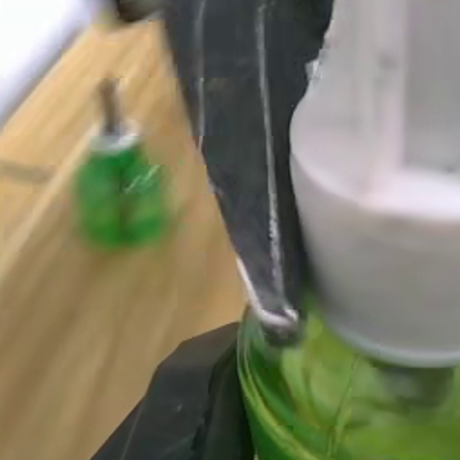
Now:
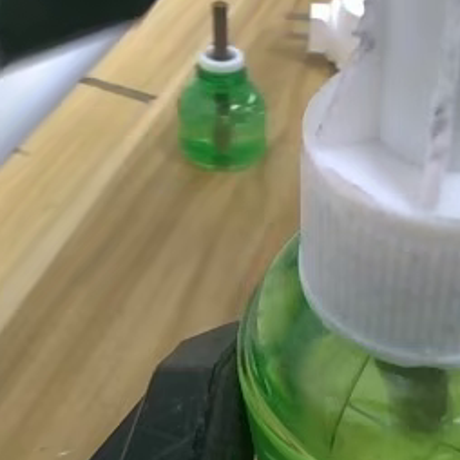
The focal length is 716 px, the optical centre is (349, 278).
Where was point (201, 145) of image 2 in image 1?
[101, 226]
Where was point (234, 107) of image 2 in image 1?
[132, 184]
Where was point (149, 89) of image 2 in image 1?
[42, 172]
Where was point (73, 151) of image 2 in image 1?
out of view
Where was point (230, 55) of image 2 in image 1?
[124, 131]
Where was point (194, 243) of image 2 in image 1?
[100, 331]
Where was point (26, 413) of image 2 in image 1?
out of view
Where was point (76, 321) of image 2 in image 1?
out of view
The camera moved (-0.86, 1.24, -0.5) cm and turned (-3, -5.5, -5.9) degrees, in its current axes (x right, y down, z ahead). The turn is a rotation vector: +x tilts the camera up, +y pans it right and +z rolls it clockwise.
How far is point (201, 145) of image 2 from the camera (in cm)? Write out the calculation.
In image 1: (101, 226)
Lens distortion: small
Without the rotation = (101, 226) rotated by (3, 5.5, 5.9) degrees = (183, 169)
Disparity in y = 169 - 145 = 24 px
Pixels from centre = 169 - 278 = -109 px
Depth = (focal length × move down - pixels from centre × move ahead) / disparity = (716 × 1.24 - (-109) × (-0.5)) / 24 = (887.84 - 54.5) / 24 = 833.34 / 24 = 34.7 cm
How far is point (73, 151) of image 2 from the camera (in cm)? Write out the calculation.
In image 1: out of view, so can't triangulate
Estimated depth ≈ 34.4 cm
